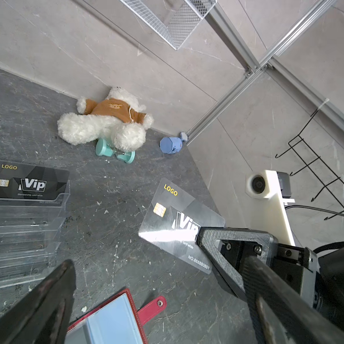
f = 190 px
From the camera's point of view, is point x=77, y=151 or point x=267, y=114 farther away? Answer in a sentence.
Point x=267, y=114 is further away.
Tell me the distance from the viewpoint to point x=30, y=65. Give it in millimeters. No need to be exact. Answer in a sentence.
It's roughly 474 millimeters from the lens.
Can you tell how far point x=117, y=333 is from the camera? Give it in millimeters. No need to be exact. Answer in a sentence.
It's roughly 309 millimeters from the lens.
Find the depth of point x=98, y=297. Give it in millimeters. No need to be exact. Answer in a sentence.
I'd estimate 325 millimeters.
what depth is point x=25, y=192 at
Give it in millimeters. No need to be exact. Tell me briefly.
About 252 millimeters.
